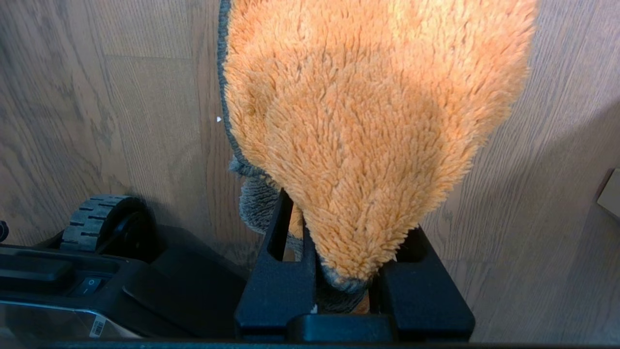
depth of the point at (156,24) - 0.402 metres
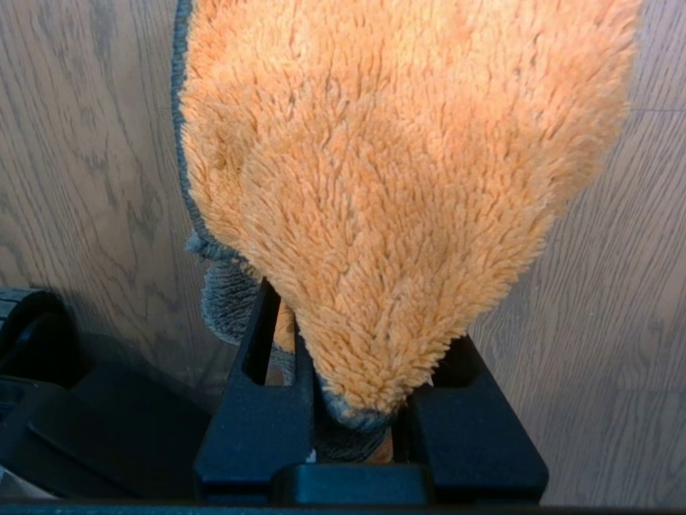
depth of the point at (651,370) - 0.522 metres
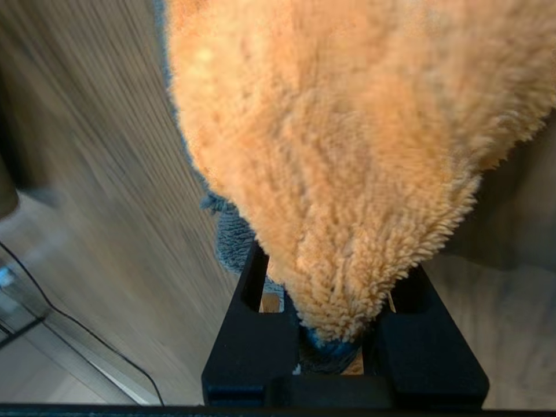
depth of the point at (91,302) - 0.650 metres
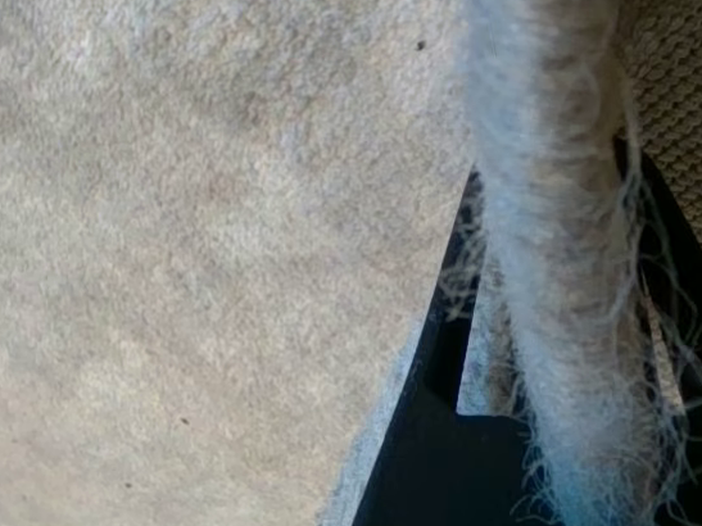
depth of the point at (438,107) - 0.223 metres
